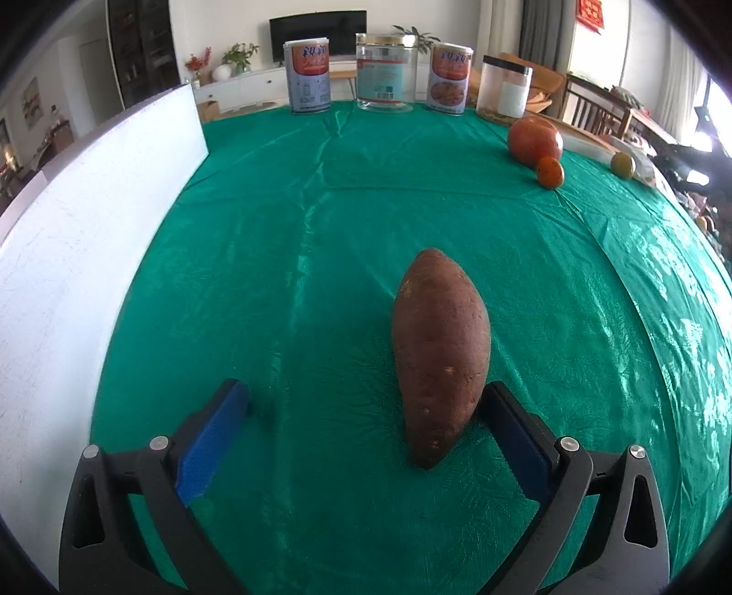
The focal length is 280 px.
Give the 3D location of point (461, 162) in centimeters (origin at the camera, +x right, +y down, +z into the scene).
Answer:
(9.8, -13.9, 24.3)

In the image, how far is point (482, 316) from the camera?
0.321 feet

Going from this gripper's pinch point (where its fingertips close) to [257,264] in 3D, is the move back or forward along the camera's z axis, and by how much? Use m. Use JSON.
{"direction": "forward", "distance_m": 0.027}

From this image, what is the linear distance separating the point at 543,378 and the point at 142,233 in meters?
0.277

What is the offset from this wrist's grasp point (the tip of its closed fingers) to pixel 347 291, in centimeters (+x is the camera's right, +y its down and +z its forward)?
(-0.8, -4.0, 1.5)

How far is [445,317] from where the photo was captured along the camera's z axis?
0.094 metres

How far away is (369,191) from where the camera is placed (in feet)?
0.670

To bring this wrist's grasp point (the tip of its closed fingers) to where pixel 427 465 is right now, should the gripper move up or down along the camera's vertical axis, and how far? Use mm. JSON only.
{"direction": "down", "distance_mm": 23}

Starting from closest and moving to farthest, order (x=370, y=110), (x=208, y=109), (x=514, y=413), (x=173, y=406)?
(x=514, y=413) → (x=173, y=406) → (x=370, y=110) → (x=208, y=109)

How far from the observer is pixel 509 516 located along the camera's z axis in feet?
0.255

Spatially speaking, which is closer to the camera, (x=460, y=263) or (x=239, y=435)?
(x=239, y=435)

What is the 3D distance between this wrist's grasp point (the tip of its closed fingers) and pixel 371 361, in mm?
13

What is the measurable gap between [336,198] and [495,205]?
0.125m

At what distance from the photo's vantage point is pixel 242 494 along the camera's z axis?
0.280 ft

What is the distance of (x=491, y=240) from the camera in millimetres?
172

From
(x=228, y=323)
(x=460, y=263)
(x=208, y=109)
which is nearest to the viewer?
(x=228, y=323)

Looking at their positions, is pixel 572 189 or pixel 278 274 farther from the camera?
pixel 572 189

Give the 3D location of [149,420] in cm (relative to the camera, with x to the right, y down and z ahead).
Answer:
(-10.4, 5.7, 10.0)

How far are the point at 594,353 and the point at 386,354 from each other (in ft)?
0.403

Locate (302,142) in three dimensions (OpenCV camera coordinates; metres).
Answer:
(-0.066, -0.175, 0.268)

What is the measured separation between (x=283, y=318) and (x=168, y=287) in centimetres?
8.7

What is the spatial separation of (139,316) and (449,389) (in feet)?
0.576

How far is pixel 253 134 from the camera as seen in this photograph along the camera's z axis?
30.2cm

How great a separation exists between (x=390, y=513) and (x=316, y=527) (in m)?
0.028

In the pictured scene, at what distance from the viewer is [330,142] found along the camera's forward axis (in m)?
0.265

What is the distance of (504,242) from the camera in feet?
0.561
